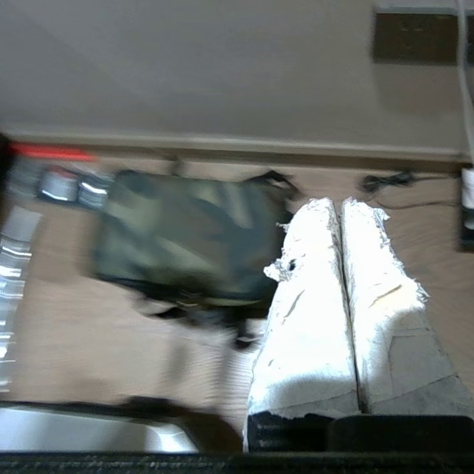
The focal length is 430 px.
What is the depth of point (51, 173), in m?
0.960
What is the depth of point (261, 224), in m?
0.687
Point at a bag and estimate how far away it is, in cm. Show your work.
Position in the image: (189, 232)
Edge pixels: (195, 178), (195, 307)
Span in pixels = 307 - 178 = 129 px
Physical span ≈ 21.5 cm
Distance from the camera = focal length * physical span / span in pixels = 430 * 21.5 / 129 = 71.7 cm
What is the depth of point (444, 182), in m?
0.862
